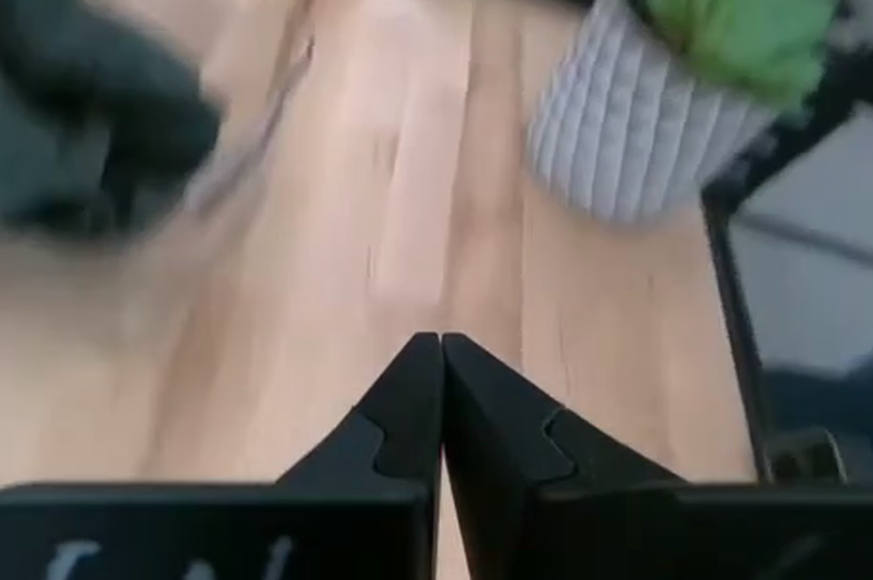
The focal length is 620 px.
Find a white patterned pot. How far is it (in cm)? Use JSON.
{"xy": [638, 128], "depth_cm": 35.8}
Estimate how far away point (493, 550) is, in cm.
7.2
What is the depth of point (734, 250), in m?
0.440
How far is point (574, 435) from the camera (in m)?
0.067
